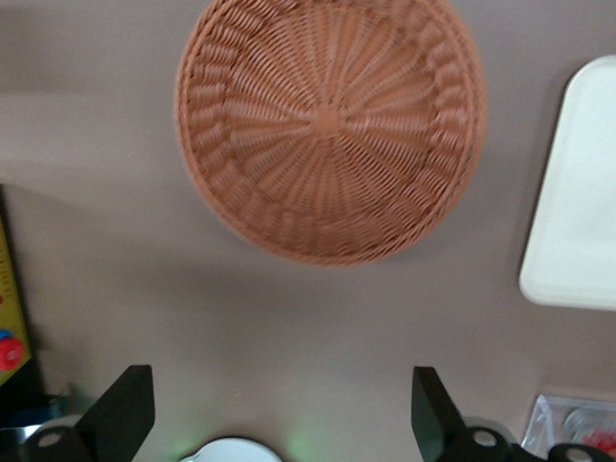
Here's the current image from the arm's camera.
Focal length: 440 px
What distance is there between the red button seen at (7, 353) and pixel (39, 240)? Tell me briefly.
The distance separating the red button seen at (7, 353) and pixel (39, 240) is roughly 145 millimeters.
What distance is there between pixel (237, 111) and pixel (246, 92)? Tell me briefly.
The distance separating pixel (237, 111) and pixel (246, 92) is roughly 22 millimeters.
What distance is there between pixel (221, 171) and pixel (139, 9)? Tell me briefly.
The distance separating pixel (221, 171) and pixel (139, 9) is roughly 181 millimeters.
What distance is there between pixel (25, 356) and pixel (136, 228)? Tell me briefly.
The distance separating pixel (25, 356) and pixel (136, 228) is roughly 249 millimeters.
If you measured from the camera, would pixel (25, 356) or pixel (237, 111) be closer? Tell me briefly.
Pixel (25, 356) and pixel (237, 111) differ in depth, and the closer of them is pixel (237, 111).
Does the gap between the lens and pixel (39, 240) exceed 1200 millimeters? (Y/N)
N.
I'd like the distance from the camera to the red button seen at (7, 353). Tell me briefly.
The red button seen at (7, 353) is at a depth of 554 millimeters.
